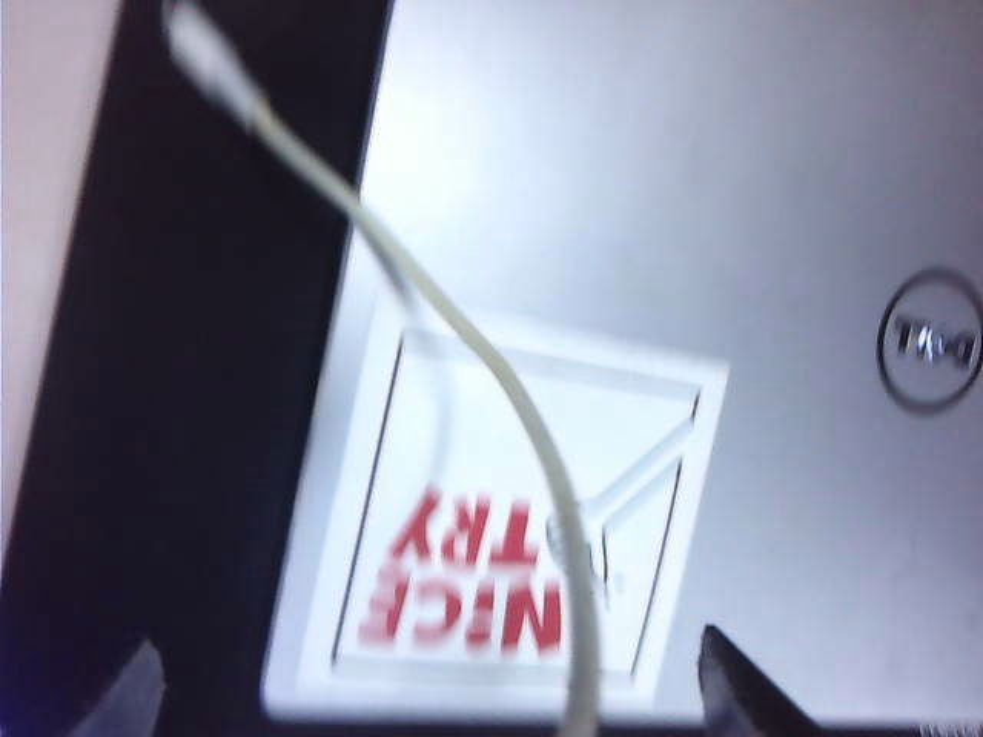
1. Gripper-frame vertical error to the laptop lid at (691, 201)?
Up: 24 mm
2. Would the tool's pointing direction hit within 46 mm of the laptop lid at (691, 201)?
No
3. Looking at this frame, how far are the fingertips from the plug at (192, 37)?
137 mm
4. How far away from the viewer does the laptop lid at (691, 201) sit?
179 mm
